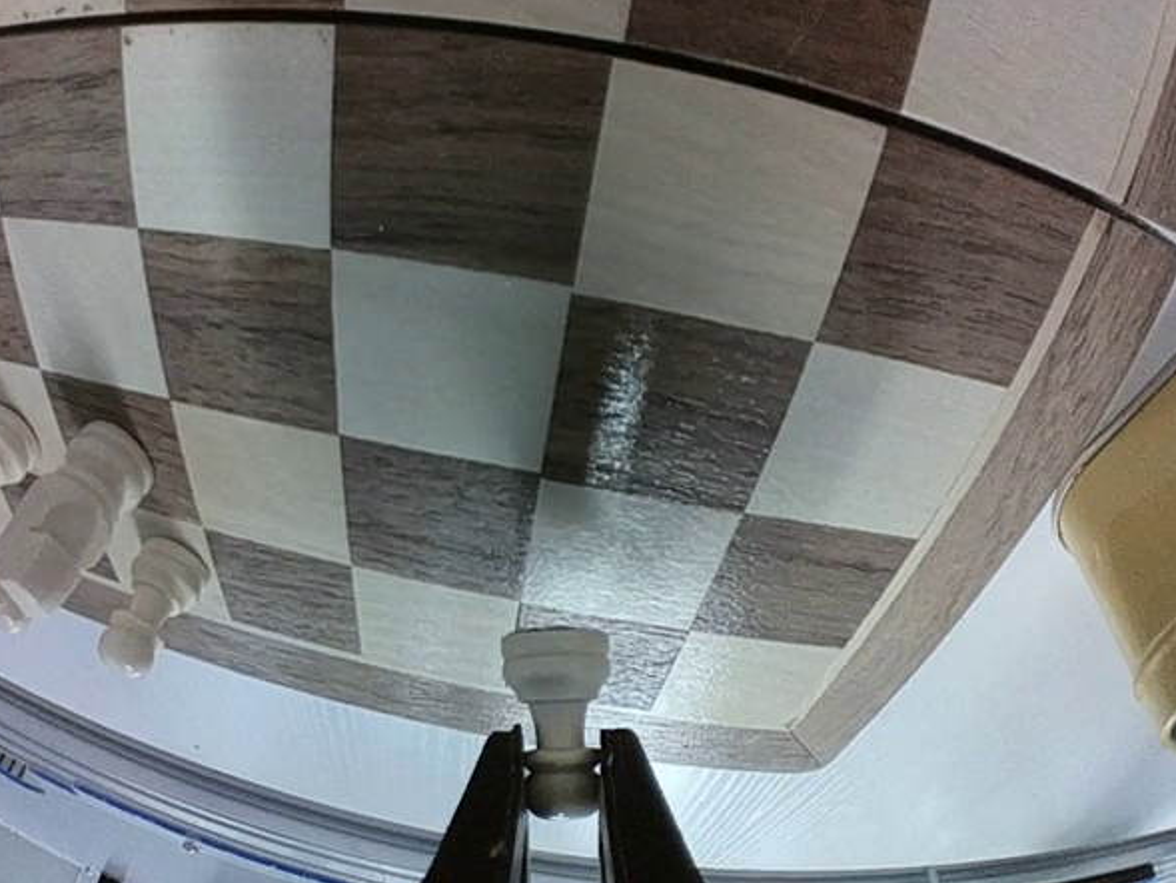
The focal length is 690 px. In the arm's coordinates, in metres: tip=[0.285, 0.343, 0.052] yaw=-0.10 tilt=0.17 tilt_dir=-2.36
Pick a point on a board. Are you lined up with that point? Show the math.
Board: at (446, 150)
Going straight down, the gripper lands at: (566, 760)
Offset right in the picture ≈ -0.016 m
Offset up in the picture ≈ 0.079 m
Picture right, in the arm's axes = (cos(yaw), sin(yaw)) = (cos(-0.10), sin(-0.10)) = (0.995, -0.100)
Picture up, in the arm's axes = (-sin(yaw), cos(yaw)) = (0.100, 0.995)
Move = offset right × picture right + offset up × picture up = -0.016 × (0.995, -0.100) + 0.079 × (0.100, 0.995) = (-0.008, 0.080) m
Target = tip + move = (0.285, 0.343) + (-0.008, 0.080) = (0.277, 0.423) m
Distance to move = √((-0.008)² + 0.080²) = 0.080 m
Lined up (within 0.02 m)? 0.080 ≥ 0.02, so no
